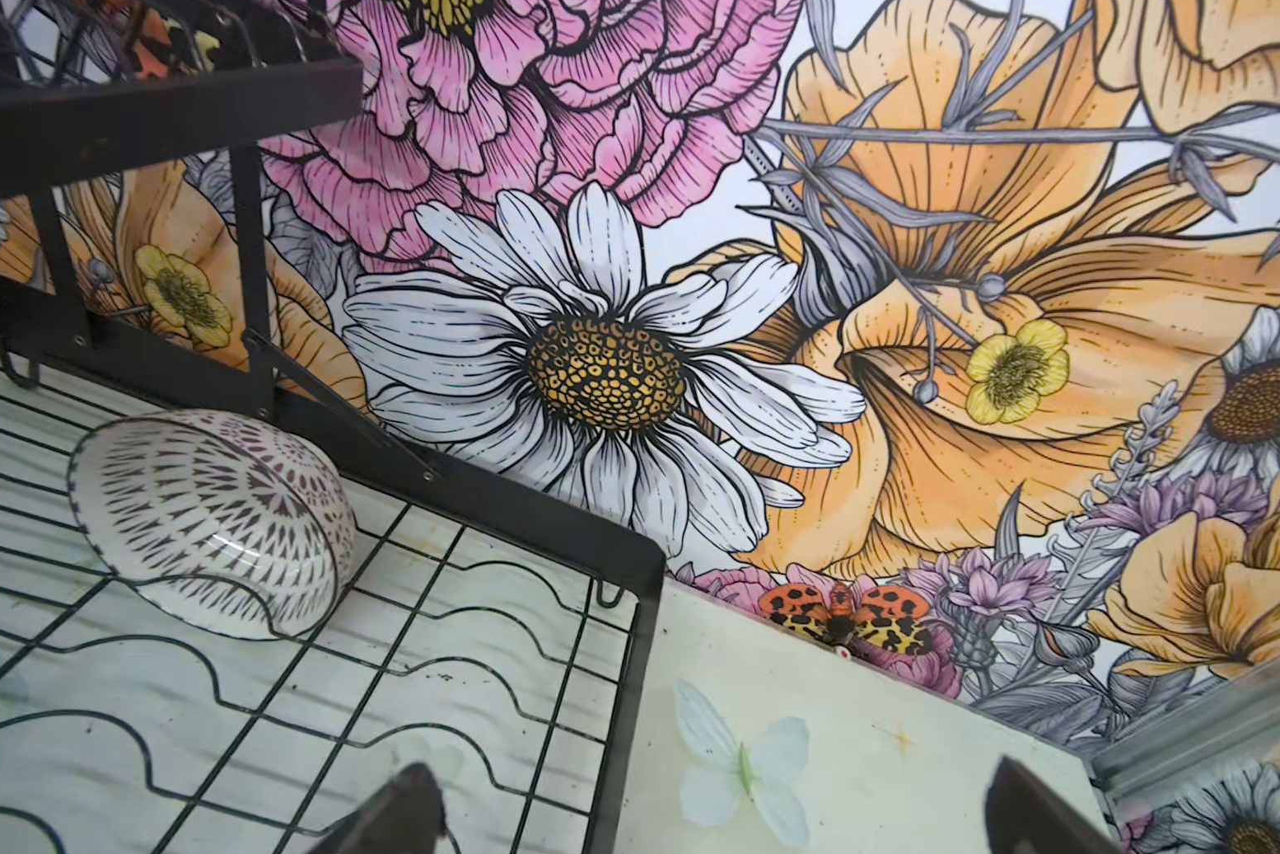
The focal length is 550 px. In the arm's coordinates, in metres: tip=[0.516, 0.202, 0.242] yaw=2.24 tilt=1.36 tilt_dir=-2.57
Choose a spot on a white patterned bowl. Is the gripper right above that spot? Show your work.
White patterned bowl: at (210, 518)
Where the gripper would land: below the image
Gap right in the image ≈ -0.194 m
Gap up in the image ≈ 0.170 m
Image right, in the arm's axes = (cos(yaw), sin(yaw)) = (cos(2.24), sin(2.24)) = (-0.620, 0.784)
Image up, in the arm's axes = (-sin(yaw), cos(yaw)) = (-0.784, -0.620)
Move = gap right × image right + gap up × image up = -0.194 × (-0.620, 0.784) + 0.170 × (-0.784, -0.620) = (-0.013, -0.257) m
Goal = tip + move = (0.516, 0.202) + (-0.013, -0.257) = (0.503, -0.055) m
Length of the move = √((-0.013)² + (-0.257)²) = 0.257 m
Lined up (within 0.02 m)? 0.257 ≥ 0.02, so no
